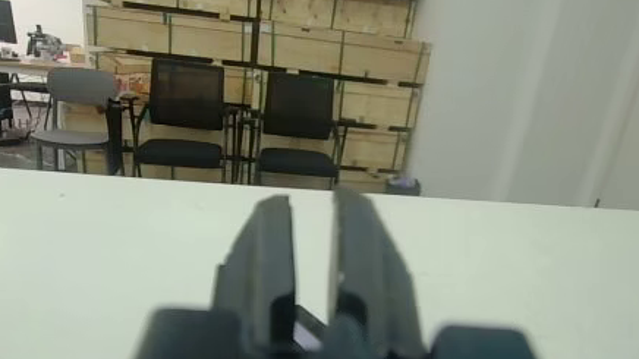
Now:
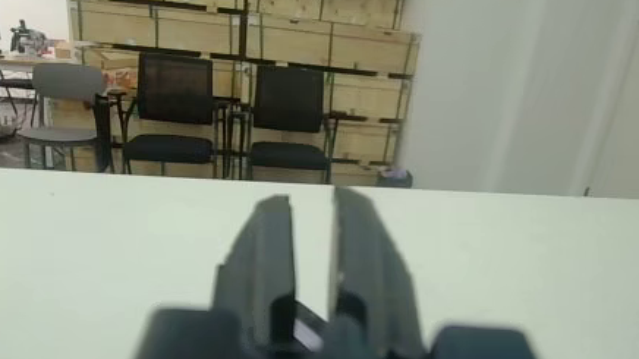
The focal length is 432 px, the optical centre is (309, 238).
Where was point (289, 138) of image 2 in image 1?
[298, 145]
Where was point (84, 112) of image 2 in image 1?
[96, 116]
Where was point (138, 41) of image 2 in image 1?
[151, 47]
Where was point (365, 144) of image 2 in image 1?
[374, 151]
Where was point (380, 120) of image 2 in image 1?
[389, 128]
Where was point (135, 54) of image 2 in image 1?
[148, 60]
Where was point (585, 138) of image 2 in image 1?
[596, 149]
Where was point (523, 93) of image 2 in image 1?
[534, 103]
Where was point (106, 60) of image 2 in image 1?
[119, 65]
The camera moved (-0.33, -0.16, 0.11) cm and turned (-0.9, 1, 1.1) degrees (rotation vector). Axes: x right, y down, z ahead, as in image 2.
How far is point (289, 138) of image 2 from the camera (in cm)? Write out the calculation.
Match in image 1: (298, 145)
Lens distortion: small
Corrected for the turn = (298, 145) rotated by (0.9, -1, -1.1) degrees = (289, 138)
Disparity in x = 289 − 289 = 0 px, too small to triangulate
Depth ≈ 273.2 cm
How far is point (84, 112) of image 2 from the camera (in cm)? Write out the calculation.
Match in image 1: (96, 116)
Lens distortion: small
Corrected for the turn = (96, 116) rotated by (0.9, -1, -1.1) degrees = (83, 112)
Disparity in x = 83 − 84 = -1 px, too small to triangulate
Depth ≈ 237.9 cm
